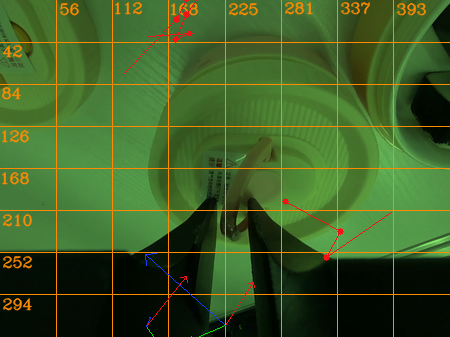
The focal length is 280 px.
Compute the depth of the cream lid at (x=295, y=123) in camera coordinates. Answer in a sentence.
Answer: The cream lid at (x=295, y=123) has a depth from the camera of 12.1 centimetres.
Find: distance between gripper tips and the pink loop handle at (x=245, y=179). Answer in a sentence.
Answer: The straight-line distance between the gripper tips and the pink loop handle at (x=245, y=179) is 2.6 centimetres.
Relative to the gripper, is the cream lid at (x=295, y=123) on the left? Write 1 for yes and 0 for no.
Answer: 0
